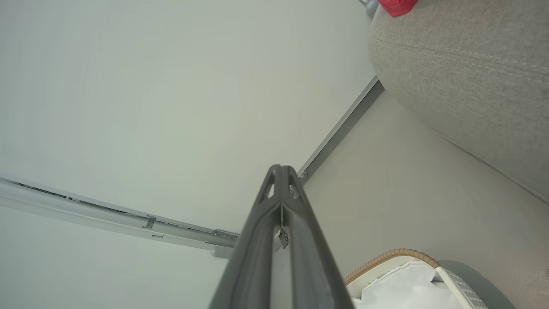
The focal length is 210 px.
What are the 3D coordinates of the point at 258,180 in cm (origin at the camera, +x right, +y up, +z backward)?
(-5.7, -10.4, -80.4)

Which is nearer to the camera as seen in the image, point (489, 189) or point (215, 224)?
point (489, 189)

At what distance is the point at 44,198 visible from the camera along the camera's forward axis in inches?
23.88

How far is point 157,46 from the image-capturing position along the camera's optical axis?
1.686 feet

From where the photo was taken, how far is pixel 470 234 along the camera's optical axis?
373 mm

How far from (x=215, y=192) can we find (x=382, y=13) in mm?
723

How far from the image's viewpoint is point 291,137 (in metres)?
0.720

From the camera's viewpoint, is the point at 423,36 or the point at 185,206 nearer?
the point at 423,36

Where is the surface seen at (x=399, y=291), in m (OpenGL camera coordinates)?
(0.230, -0.252, -0.376)

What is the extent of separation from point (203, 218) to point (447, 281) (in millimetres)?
803

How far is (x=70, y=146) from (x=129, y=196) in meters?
0.243

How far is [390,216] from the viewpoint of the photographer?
0.519m

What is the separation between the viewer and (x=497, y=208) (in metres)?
0.352

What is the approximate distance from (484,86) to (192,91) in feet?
1.954

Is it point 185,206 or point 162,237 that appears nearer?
point 162,237

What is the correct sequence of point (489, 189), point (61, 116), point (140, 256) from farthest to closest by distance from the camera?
point (140, 256) → point (61, 116) → point (489, 189)

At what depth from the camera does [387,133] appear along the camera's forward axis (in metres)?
0.621

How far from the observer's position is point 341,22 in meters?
0.547

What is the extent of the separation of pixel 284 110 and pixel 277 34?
214 mm

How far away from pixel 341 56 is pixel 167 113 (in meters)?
0.527

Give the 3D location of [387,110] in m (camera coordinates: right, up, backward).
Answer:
(0.354, 0.135, -0.650)

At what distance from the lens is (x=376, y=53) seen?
1.059ft

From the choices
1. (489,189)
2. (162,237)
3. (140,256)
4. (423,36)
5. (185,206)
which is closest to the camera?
(423,36)
